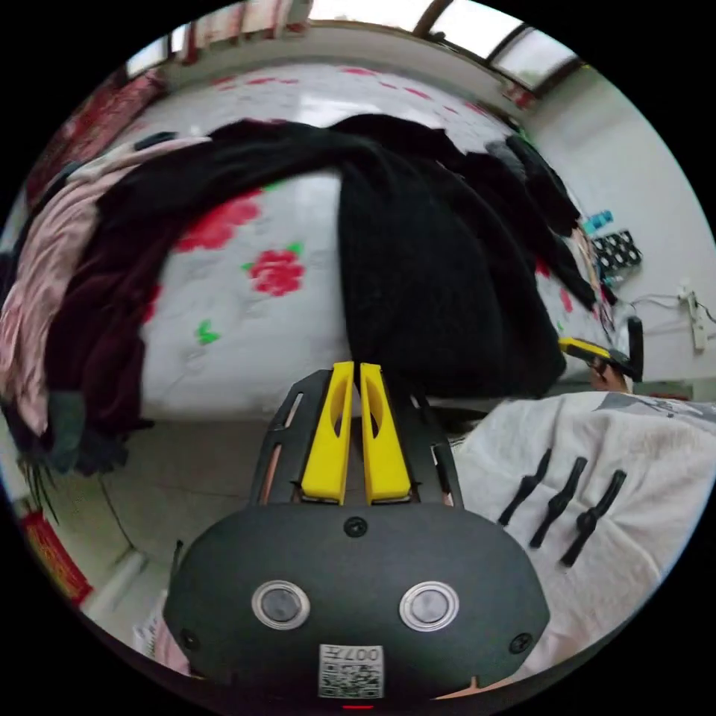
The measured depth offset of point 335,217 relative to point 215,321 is four centimetres.
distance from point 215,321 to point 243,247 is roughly ten centimetres
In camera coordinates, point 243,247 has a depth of twenty-two centimetres.
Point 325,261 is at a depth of twenty-five centimetres.
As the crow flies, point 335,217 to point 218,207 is nineteen centimetres.
